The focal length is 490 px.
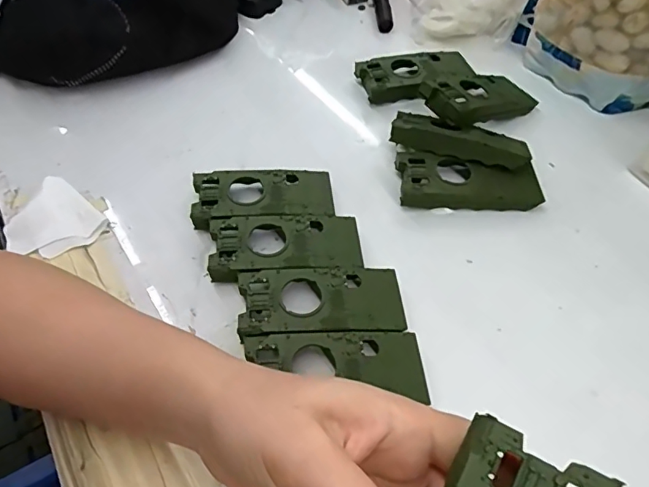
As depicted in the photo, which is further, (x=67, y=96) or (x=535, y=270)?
(x=67, y=96)

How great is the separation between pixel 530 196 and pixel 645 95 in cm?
16.5

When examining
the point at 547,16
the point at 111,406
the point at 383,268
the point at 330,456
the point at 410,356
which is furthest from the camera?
the point at 547,16

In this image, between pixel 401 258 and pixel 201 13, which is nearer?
pixel 401 258

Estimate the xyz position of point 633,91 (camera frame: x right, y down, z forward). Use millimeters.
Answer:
(257, -127, 436)

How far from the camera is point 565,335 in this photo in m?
0.325

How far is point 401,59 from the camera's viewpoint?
1.532 feet

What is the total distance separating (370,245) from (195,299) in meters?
0.128

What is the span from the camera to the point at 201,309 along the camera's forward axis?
0.327 m

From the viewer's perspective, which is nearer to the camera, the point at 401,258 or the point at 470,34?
the point at 401,258

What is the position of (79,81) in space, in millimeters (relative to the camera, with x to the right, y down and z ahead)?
(-235, -155, 449)

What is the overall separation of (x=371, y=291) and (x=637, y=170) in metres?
0.246

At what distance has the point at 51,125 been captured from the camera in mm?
464

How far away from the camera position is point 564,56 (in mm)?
447

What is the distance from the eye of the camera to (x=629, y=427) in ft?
0.959

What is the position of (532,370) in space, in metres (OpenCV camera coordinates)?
(0.125, 0.077, 0.309)

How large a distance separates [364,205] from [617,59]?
0.804 ft

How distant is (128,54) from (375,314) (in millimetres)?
339

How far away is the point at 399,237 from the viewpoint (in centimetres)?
36.1

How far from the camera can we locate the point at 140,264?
0.348 metres

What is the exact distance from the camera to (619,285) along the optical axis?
0.352m

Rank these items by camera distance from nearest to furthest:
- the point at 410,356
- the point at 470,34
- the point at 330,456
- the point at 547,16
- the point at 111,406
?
1. the point at 330,456
2. the point at 111,406
3. the point at 410,356
4. the point at 547,16
5. the point at 470,34

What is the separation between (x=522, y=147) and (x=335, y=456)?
12.64 inches
